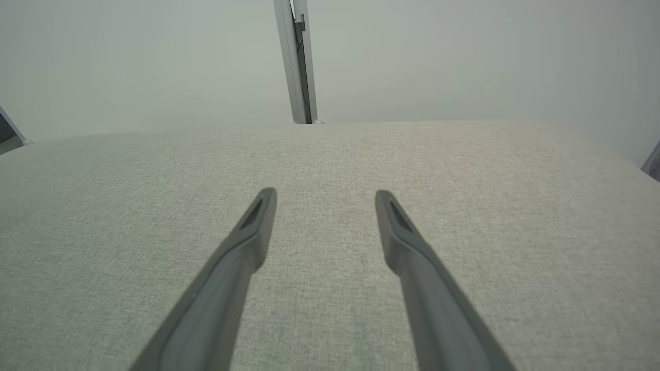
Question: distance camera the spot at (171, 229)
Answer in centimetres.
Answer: 22.6 centimetres.

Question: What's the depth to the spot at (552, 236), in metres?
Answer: It's roughly 0.194 metres from the lens.

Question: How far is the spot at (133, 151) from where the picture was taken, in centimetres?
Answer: 37.8 centimetres or so.

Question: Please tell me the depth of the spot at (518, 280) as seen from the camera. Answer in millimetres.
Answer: I'd estimate 167 millimetres.

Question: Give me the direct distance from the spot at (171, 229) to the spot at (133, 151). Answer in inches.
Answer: Straight line: 9.3 inches.

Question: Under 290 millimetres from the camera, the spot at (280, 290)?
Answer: yes

